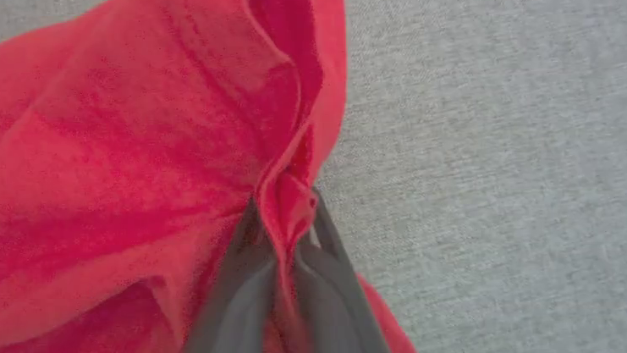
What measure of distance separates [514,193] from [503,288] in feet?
0.098

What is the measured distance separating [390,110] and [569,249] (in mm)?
70

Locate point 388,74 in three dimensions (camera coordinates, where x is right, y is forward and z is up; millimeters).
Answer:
(25, 139, 33)

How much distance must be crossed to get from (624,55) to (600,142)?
0.034 m

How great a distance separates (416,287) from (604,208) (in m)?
0.066

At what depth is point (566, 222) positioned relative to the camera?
0.141m

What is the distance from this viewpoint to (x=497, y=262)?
0.137m

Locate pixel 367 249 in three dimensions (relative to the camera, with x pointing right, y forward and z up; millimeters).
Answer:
(17, 133, -22)

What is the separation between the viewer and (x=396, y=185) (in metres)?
0.135

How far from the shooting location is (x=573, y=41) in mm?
149

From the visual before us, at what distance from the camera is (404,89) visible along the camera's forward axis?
13.9 cm

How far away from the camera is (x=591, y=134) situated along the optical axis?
14.5cm

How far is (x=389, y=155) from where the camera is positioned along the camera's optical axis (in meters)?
0.136

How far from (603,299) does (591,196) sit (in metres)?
0.032

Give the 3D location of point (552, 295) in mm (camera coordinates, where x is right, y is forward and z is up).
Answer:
(74, 138, -36)

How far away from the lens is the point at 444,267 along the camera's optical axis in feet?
0.444

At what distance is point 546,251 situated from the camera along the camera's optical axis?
139 mm
